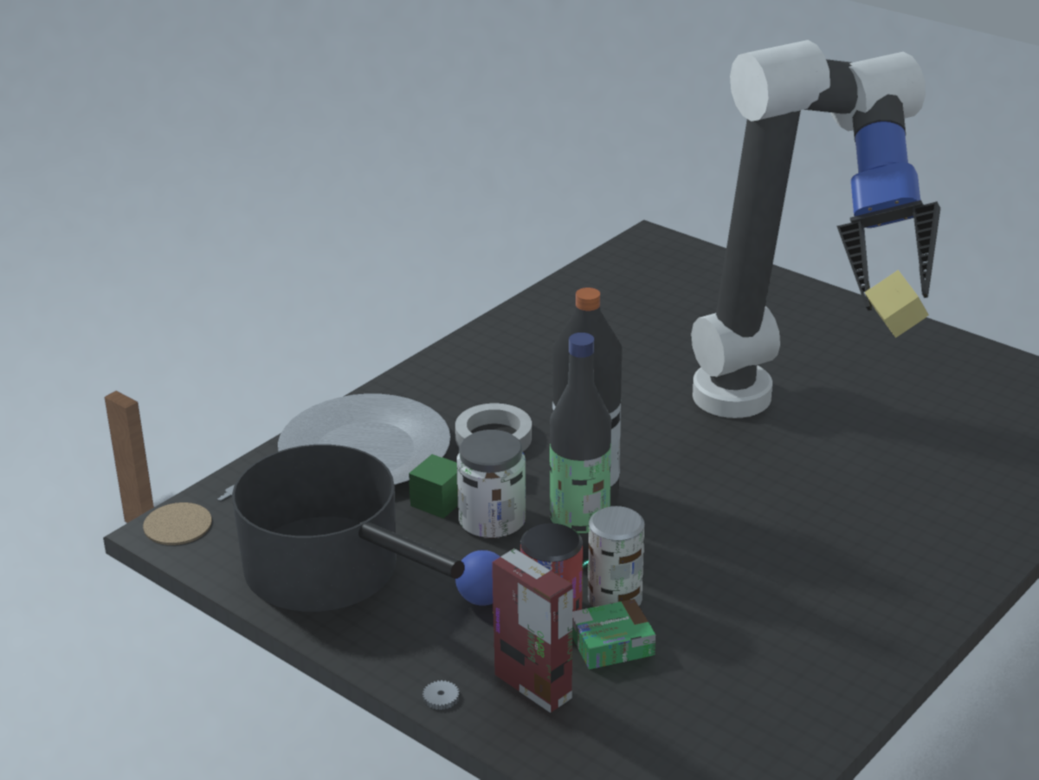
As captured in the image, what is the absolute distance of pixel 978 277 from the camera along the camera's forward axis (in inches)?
186.14

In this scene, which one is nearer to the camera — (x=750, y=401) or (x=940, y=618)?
(x=940, y=618)

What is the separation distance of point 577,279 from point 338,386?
1565mm

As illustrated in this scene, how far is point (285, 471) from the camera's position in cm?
222.2

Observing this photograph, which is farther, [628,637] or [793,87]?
[793,87]

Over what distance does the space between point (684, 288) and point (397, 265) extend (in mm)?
2122

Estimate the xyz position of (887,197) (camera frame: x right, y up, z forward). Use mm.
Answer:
(455, 238, 2133)

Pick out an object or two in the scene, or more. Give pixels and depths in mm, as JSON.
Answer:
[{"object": "gear", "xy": [441, 695], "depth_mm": 1973}, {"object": "ball", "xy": [477, 577], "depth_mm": 2080}]

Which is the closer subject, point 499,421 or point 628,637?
point 628,637

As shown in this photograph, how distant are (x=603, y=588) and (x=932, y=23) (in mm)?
4827

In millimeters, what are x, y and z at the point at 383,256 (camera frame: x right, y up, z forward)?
(-385, 378, 4876)

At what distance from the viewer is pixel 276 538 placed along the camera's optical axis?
2059mm

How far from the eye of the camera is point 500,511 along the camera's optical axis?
86.95 inches

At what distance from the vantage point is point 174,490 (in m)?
3.916

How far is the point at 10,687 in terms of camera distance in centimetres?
335.7

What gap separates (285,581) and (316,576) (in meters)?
0.041

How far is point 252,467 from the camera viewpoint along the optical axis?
2.179 m

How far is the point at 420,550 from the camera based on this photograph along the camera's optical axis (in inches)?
78.57
